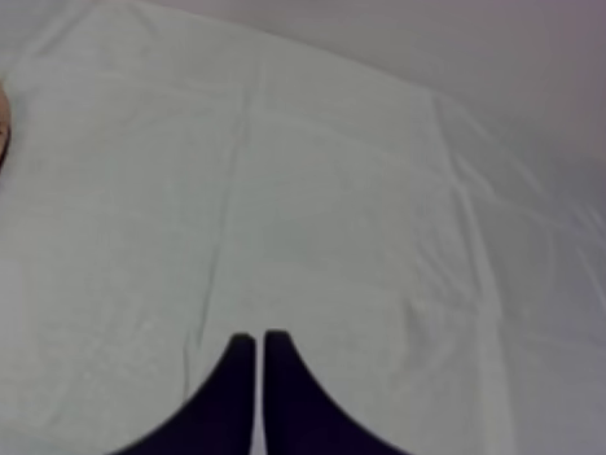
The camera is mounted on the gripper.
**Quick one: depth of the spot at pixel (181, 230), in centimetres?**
34.5 centimetres

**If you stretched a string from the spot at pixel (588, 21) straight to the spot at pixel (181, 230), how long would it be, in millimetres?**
568 millimetres

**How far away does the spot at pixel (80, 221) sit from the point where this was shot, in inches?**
12.8 inches

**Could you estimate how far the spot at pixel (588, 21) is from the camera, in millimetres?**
542 millimetres

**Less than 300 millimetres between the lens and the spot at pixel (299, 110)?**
No

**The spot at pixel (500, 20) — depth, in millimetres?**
559 millimetres

